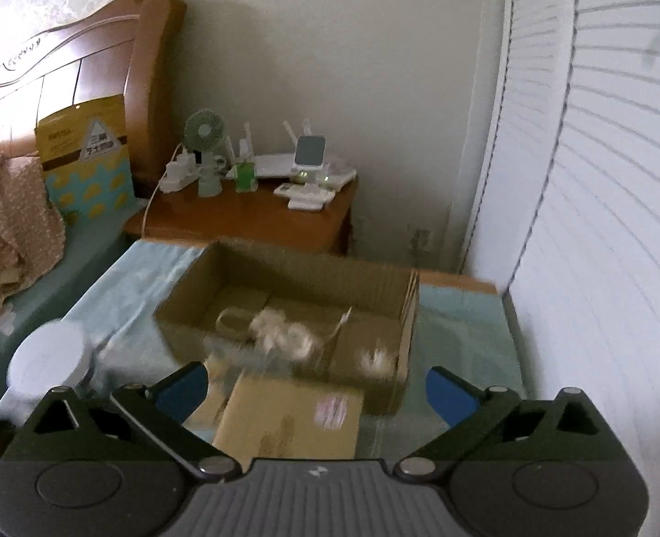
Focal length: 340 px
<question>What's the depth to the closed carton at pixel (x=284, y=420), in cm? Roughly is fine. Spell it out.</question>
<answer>twenty-one centimetres</answer>
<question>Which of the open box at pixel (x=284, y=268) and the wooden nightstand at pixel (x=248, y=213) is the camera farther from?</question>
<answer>the wooden nightstand</answer>
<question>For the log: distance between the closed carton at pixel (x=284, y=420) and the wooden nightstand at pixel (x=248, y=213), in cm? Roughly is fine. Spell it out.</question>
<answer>fifty-six centimetres</answer>
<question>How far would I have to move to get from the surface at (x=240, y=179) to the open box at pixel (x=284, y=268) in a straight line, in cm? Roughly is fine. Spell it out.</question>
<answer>forty-eight centimetres</answer>
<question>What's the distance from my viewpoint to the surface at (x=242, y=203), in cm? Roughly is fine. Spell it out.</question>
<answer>seventy-four centimetres</answer>
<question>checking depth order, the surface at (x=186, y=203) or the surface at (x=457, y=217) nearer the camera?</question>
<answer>the surface at (x=186, y=203)</answer>
